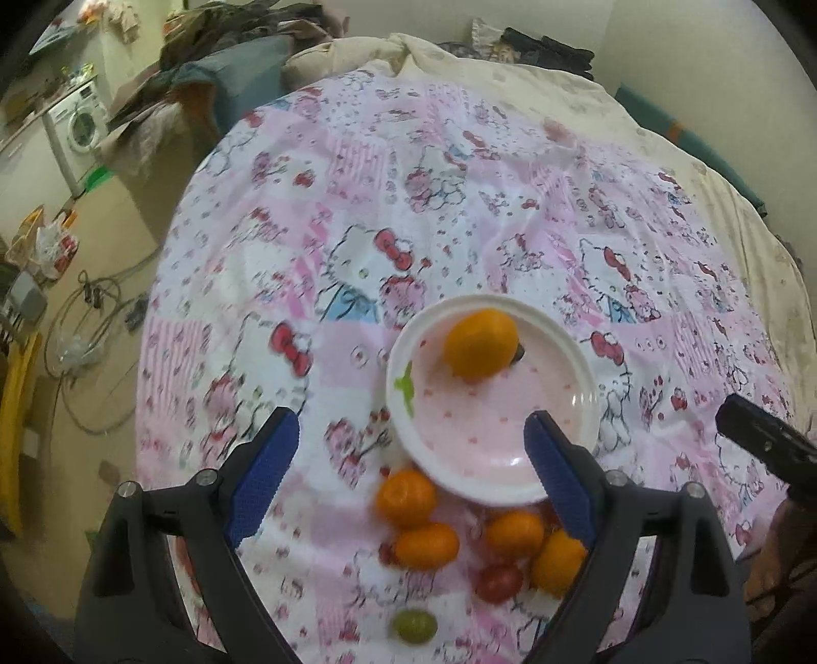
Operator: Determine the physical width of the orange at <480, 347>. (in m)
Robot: For the orange at <480, 347>, the width is 0.067 m.
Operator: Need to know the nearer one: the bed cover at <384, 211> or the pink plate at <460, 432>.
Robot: Looking at the bed cover at <384, 211> and the pink plate at <460, 432>, the camera sits closer to the pink plate.
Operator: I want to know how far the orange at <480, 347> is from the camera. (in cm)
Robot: The range from the camera to the orange at <480, 347> is 24.7 cm.
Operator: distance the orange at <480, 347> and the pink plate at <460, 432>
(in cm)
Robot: Measured point to point, the orange at <480, 347> and the pink plate at <460, 432> are 7.4 cm apart.
